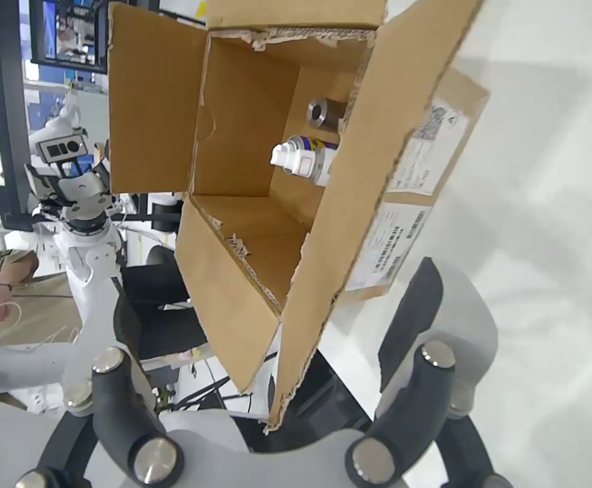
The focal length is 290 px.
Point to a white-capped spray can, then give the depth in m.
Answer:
(302, 159), 0.343 m

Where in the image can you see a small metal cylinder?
(323, 112)

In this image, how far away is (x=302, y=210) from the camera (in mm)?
488

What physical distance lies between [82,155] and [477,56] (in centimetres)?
54.5

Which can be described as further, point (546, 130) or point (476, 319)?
point (546, 130)

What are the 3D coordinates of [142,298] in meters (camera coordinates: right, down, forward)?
(-0.519, 0.192, 0.949)

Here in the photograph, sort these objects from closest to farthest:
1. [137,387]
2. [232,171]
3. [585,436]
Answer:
[137,387] → [585,436] → [232,171]

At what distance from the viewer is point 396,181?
0.263 m

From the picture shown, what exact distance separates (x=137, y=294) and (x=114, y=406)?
101.5 centimetres

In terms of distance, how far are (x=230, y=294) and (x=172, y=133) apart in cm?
25.8

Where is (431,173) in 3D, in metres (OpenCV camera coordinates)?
(0.130, -0.066, 0.287)

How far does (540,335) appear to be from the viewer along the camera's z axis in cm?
25.2

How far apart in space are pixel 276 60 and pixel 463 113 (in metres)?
0.300

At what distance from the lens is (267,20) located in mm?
263

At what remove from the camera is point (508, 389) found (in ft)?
0.893

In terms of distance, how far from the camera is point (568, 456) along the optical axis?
23.4cm

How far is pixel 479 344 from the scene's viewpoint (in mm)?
77

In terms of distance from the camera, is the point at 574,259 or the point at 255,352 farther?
the point at 255,352

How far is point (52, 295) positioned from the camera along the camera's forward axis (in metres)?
0.743
